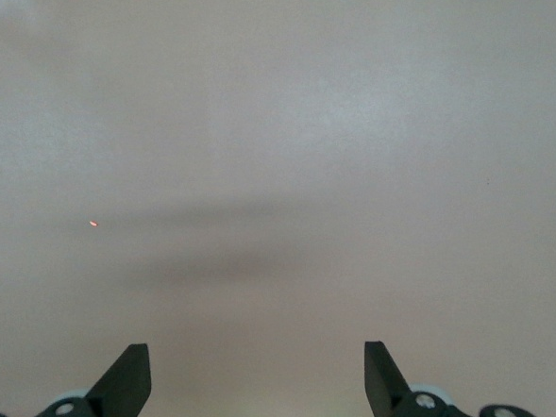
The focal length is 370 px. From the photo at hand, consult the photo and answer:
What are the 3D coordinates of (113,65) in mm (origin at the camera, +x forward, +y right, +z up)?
(621, -278, 242)

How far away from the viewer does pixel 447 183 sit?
61.5 cm

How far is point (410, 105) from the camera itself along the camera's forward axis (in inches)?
23.65

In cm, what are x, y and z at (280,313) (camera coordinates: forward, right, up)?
(66.7, 0.5, -19.3)

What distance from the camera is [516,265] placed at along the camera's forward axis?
627mm

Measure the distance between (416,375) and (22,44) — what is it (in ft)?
3.00

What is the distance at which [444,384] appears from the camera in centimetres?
66.7

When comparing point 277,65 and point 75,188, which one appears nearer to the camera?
point 277,65

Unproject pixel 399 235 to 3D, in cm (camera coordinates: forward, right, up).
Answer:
(63.3, 21.2, -4.7)

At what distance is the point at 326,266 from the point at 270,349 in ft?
0.63

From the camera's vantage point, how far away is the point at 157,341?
0.69 meters

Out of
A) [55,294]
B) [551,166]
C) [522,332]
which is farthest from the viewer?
[55,294]

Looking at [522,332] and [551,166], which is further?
[522,332]

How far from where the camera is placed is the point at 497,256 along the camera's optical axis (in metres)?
0.63

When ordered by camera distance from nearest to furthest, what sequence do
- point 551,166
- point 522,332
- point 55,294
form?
1. point 551,166
2. point 522,332
3. point 55,294

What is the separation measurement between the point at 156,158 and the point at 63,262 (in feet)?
0.88

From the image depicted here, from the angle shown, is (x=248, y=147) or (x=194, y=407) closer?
(x=248, y=147)

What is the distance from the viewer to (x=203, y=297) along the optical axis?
26.45 inches

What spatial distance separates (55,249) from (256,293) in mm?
383

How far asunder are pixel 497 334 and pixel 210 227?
55.4cm

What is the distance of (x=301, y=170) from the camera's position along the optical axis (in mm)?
627

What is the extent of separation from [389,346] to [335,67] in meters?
0.50

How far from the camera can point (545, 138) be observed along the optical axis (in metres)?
0.59
